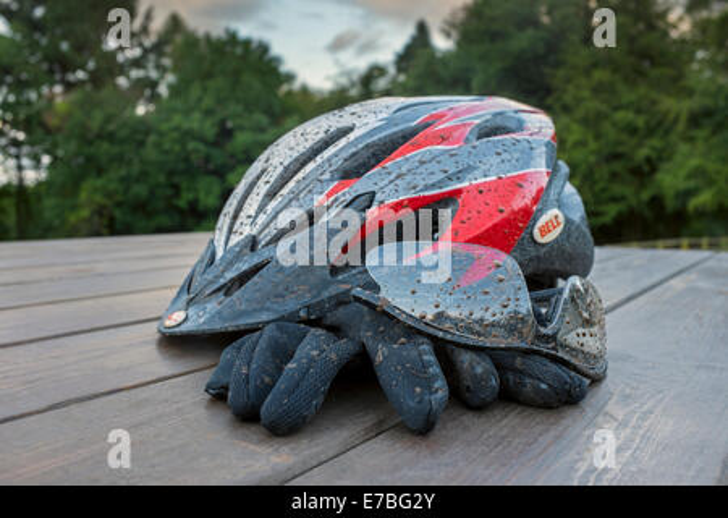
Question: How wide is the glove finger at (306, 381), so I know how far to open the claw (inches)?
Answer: 1.0 in

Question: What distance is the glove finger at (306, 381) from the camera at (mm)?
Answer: 520 mm

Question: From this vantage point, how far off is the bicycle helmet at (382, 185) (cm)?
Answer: 65.8 cm

